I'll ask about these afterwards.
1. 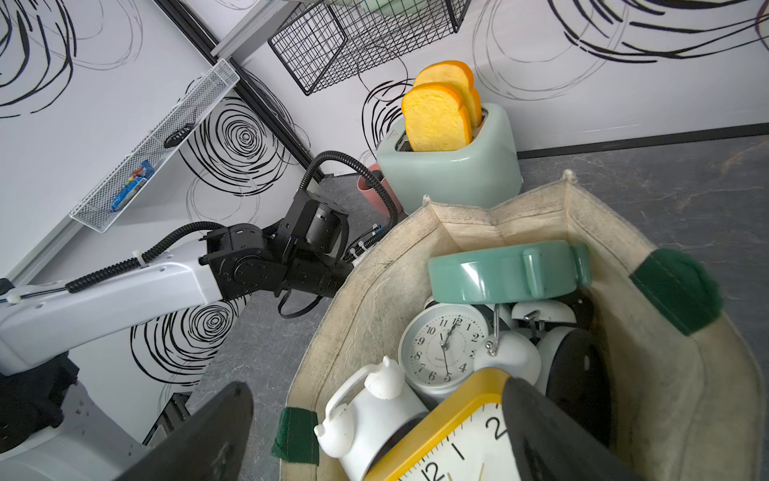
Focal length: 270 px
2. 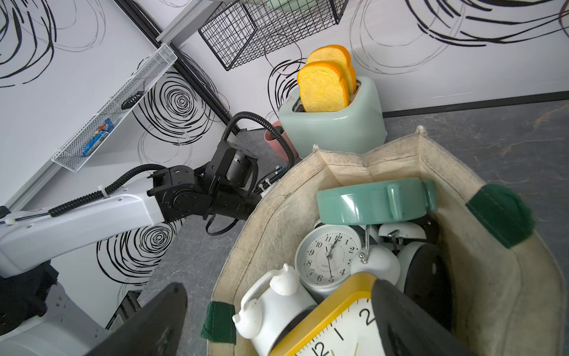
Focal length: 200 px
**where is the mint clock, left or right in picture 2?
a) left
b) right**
b)

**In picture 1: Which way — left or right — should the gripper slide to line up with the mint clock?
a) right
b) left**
a)

